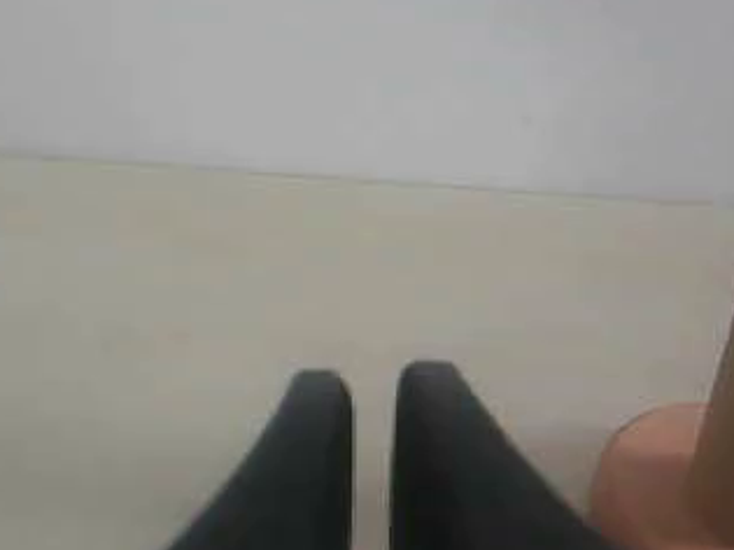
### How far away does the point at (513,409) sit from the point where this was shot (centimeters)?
51.2 centimeters

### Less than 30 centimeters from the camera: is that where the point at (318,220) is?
no

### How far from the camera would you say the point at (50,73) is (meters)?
0.678 meters

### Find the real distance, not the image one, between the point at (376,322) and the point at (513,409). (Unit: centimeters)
8.9 centimeters

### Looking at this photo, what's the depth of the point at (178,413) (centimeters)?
48.8 centimeters

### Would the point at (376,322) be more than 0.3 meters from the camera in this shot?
yes

